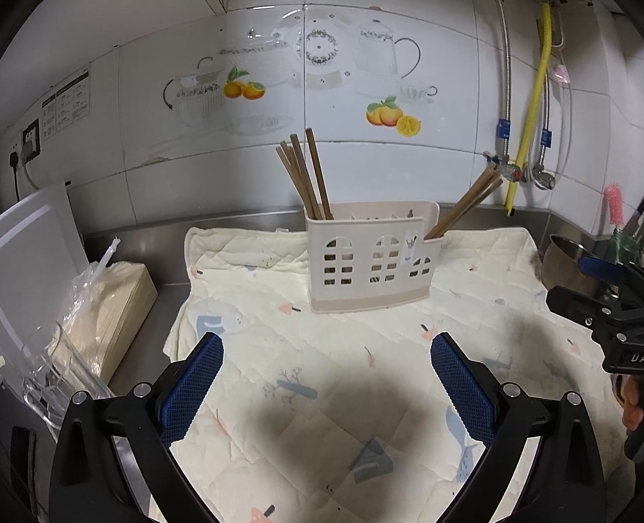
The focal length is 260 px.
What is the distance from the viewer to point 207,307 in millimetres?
352

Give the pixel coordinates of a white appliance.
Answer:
(26, 251)

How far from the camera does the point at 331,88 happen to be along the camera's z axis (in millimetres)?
340

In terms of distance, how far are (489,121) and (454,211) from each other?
28.7cm

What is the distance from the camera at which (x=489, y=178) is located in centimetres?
25.2

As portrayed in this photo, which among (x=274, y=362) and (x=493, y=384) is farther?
(x=274, y=362)

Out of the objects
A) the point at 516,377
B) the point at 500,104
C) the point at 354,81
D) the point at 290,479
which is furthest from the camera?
the point at 500,104

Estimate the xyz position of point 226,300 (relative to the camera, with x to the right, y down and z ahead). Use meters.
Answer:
(-0.148, 0.059, 0.377)

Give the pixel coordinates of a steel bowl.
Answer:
(568, 264)

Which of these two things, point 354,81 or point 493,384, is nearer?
point 493,384

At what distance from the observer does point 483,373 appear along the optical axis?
0.07 m

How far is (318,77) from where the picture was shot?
0.33m

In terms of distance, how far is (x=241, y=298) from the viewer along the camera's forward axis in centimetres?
38.1

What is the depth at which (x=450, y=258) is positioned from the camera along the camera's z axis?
0.47 meters

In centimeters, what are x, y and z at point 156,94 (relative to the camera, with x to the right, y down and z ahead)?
(-27.5, -27.4, 29.4)

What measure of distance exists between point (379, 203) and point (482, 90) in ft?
1.11

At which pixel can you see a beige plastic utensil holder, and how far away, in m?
[368, 264], 0.333 m

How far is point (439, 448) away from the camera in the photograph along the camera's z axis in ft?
0.61

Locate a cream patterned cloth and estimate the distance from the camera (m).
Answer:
(324, 369), 0.284 m

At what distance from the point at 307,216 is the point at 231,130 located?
0.21 meters

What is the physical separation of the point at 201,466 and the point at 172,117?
0.47m
